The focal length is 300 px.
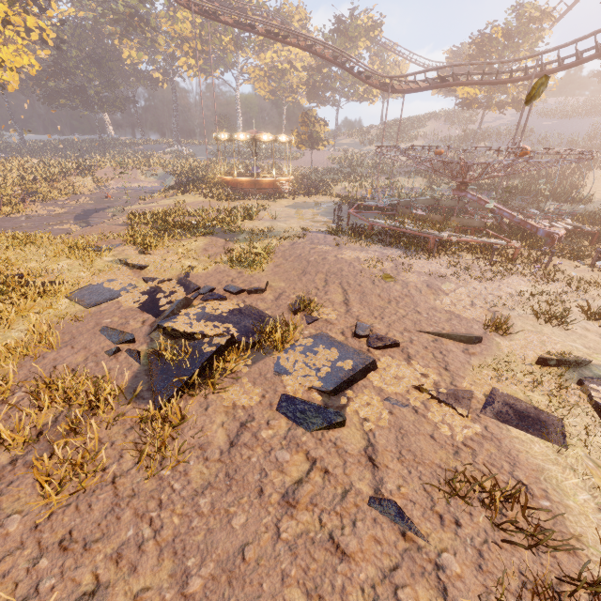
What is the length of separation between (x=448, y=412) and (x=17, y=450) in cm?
658

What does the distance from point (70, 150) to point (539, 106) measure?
9256 cm

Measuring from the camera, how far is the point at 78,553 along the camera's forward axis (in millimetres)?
3254

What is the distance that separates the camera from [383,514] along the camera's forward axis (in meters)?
3.70

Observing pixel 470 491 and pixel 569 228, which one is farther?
pixel 569 228

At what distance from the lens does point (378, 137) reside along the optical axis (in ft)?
201

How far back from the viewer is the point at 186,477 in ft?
13.3

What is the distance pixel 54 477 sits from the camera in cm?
399

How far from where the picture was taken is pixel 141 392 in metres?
5.40

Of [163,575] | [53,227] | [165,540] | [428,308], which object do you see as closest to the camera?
[163,575]

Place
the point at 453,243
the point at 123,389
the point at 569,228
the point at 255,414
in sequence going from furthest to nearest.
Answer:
the point at 569,228
the point at 453,243
the point at 123,389
the point at 255,414

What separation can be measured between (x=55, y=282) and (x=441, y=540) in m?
11.3

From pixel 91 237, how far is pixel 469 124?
228ft

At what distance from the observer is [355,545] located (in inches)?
134

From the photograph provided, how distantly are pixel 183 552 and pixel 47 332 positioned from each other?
5.63 metres

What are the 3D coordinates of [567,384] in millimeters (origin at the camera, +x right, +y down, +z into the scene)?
(5275, 1660, 5934)

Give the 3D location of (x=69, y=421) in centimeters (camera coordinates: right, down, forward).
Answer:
(-345, 180, 448)

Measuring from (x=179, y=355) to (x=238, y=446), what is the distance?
7.75ft

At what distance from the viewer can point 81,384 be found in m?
5.37

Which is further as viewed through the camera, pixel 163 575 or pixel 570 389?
pixel 570 389

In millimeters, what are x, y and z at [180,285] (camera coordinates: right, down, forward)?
(-3788, -490, 9508)

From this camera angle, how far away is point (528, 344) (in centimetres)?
714

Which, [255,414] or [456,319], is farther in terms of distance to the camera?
[456,319]
